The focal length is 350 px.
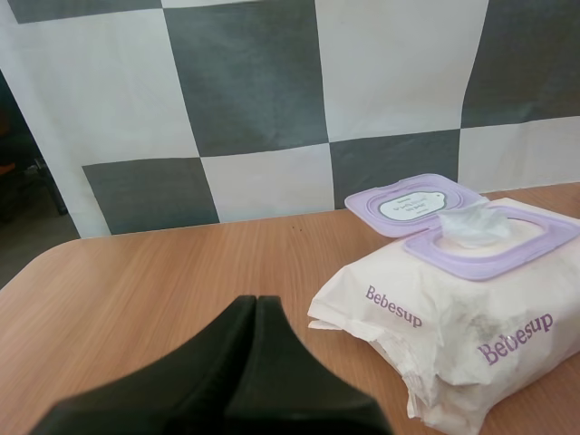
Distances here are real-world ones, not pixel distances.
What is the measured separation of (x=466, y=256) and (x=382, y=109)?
226 millimetres

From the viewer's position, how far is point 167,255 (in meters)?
0.408

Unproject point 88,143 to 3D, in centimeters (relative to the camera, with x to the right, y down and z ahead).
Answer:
(-24.6, -8.7, 41.4)

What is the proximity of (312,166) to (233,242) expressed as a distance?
13.0 cm

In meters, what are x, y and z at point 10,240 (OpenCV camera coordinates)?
(-1.690, 0.140, 2.062)

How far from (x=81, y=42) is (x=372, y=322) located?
15.39 inches

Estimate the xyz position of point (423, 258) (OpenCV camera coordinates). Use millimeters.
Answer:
(83, 27, 229)

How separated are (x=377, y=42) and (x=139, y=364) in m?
0.365

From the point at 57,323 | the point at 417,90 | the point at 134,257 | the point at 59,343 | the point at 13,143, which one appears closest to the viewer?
the point at 59,343

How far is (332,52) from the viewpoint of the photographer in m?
0.361

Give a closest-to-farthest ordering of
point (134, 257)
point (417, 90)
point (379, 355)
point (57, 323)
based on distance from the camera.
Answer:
point (379, 355) → point (57, 323) → point (417, 90) → point (134, 257)

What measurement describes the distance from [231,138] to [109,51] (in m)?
0.152

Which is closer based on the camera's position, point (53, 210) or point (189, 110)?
point (189, 110)

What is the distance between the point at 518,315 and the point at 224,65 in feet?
1.119

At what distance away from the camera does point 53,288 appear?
0.382m

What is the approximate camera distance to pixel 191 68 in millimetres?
371

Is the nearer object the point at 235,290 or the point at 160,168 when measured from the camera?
the point at 235,290

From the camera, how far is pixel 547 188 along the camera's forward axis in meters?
0.416

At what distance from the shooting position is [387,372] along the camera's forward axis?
0.240 m

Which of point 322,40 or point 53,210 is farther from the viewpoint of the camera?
point 53,210

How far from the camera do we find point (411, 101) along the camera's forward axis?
38.9 centimetres

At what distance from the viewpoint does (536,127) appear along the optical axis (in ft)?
1.312

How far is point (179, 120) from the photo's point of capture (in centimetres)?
39.9
